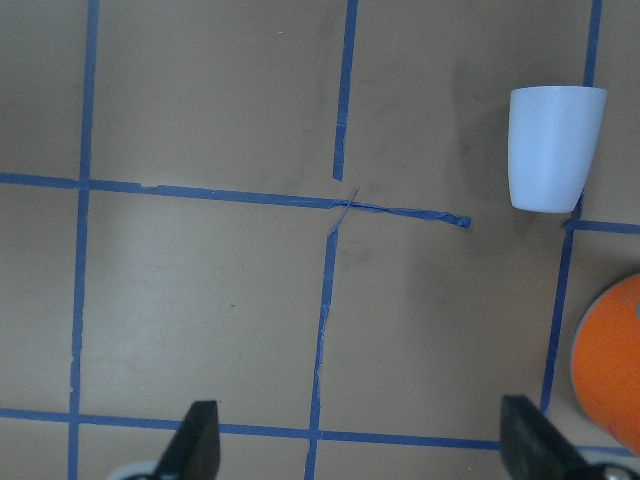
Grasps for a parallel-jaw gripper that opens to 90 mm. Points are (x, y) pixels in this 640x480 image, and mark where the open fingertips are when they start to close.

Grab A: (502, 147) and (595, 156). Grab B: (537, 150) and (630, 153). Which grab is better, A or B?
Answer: A

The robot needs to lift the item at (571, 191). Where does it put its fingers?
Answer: [[501, 149], [595, 157]]

